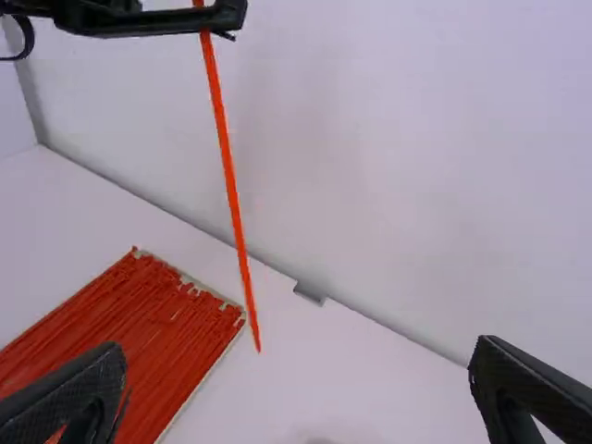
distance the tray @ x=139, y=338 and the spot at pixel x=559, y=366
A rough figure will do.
~69 centimeters
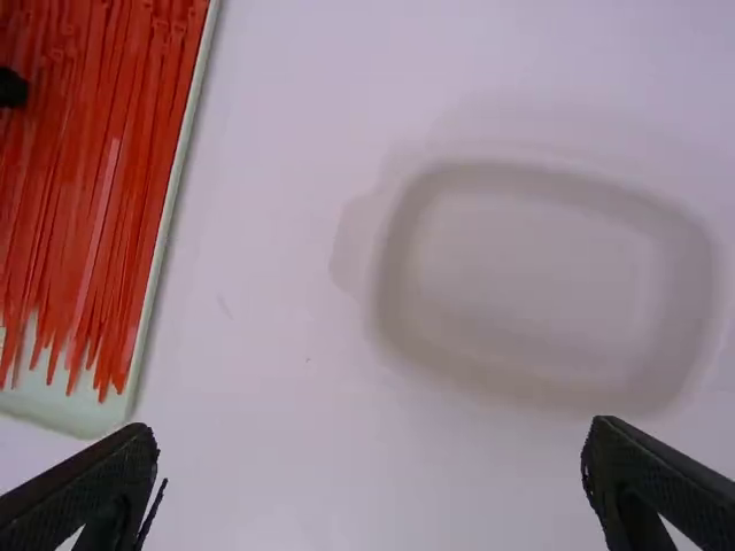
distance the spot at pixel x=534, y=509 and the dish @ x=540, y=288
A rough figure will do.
~14 centimeters
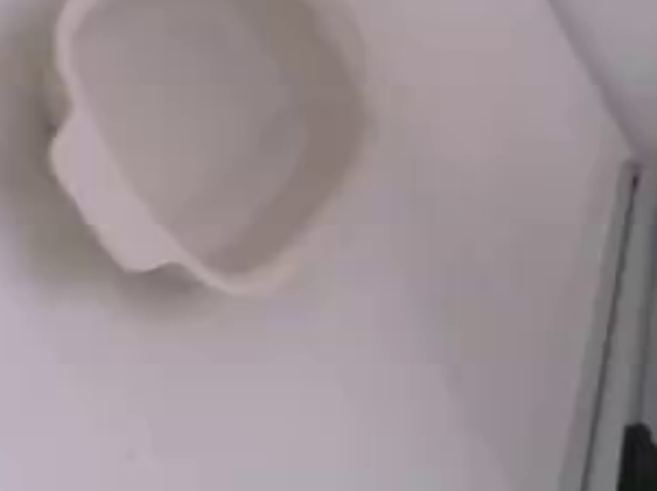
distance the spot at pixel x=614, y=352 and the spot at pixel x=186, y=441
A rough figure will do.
~43 centimeters
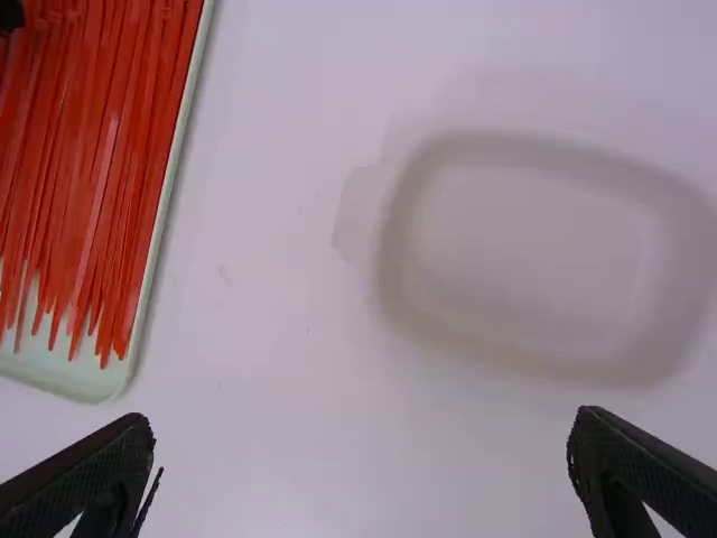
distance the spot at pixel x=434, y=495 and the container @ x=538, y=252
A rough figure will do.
~18 centimeters
